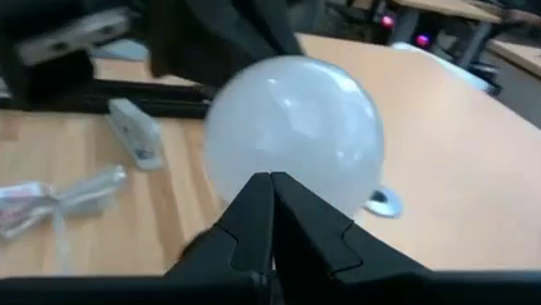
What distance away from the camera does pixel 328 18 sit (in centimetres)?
350.5

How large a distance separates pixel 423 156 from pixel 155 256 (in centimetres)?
50.8

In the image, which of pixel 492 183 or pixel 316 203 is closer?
pixel 316 203

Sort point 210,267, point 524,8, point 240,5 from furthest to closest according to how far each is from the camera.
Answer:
point 524,8
point 240,5
point 210,267

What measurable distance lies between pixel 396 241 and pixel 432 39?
2708mm

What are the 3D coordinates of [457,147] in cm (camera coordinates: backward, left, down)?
(-80.0, -35.1, -1.1)

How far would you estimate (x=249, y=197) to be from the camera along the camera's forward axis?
89mm

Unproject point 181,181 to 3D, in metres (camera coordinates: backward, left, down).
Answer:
(-0.510, 0.112, 0.036)

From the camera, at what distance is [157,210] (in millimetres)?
459

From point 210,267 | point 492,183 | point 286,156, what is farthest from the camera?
point 492,183

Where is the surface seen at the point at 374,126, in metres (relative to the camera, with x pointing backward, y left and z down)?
(-0.126, -0.031, -0.008)

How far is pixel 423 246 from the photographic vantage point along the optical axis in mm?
536

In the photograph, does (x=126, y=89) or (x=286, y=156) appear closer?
(x=286, y=156)

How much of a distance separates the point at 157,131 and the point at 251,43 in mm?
363

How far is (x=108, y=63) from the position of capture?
0.690 m

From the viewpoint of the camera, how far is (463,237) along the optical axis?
576 mm

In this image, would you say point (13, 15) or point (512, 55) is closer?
point (13, 15)

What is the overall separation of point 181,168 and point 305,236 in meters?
0.472

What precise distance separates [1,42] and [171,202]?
0.359 meters

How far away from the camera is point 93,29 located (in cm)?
15.6

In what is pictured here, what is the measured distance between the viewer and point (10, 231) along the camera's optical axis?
0.381 meters

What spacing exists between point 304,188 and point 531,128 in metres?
1.081

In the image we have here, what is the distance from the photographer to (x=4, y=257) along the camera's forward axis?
35.9cm
